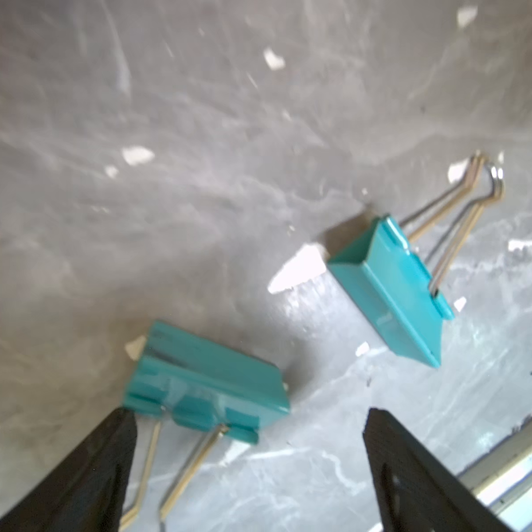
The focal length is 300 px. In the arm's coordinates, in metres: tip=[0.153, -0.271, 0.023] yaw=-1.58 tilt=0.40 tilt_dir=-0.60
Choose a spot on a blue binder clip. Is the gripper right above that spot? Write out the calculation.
Blue binder clip: pixel (383, 275)
Going straight down, the gripper lands at: (241, 414)
Gap right in the picture: about 0.049 m
Gap up in the picture: about 0.043 m
Picture right, in the arm's axes = (cos(yaw), sin(yaw)) = (cos(-1.58), sin(-1.58)) = (-0.009, -1.000)
Picture up, in the arm's axes = (-sin(yaw), cos(yaw)) = (1.000, -0.009)
Move = gap right * picture right + gap up * picture up = 0.049 * (-0.009, -1.000) + 0.043 * (1.000, -0.009) = (0.043, -0.049) m
Target = tip + move = (0.153, -0.271) + (0.043, -0.049) = (0.196, -0.320) m
Length of the move = sqrt(0.043^2 + (-0.049)^2) = 0.065 m
Lined up (within 0.02 m)? 0.065 >= 0.02, so no
